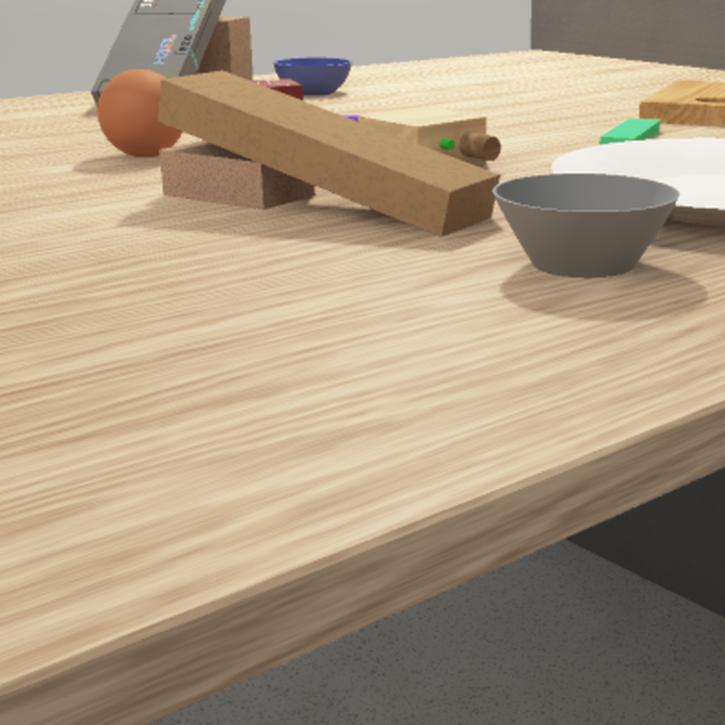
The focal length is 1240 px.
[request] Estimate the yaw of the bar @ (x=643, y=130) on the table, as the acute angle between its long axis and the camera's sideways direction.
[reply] 65 degrees
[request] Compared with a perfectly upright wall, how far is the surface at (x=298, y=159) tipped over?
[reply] 0 degrees
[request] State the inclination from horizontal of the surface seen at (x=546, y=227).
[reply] 62 degrees
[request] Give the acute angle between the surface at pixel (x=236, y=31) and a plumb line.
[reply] 0 degrees
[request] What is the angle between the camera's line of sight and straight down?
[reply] 70 degrees
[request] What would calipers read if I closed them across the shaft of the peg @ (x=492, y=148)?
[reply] 0.02 metres
